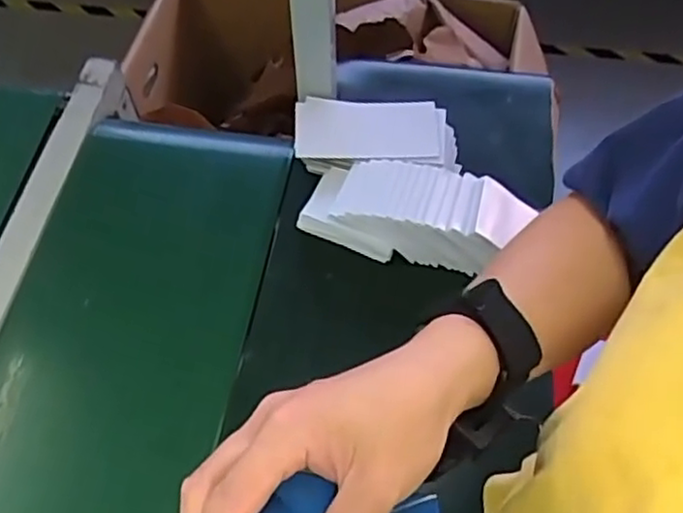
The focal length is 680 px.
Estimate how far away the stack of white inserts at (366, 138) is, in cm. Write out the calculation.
Edges: (294, 134), (453, 134)
True size ~ 17.9 cm
Apparent size = 453 - 294 = 159 px
Distance from the camera = focal length * true size / apparent size = 680 * 17.9 / 159 = 76.6 cm
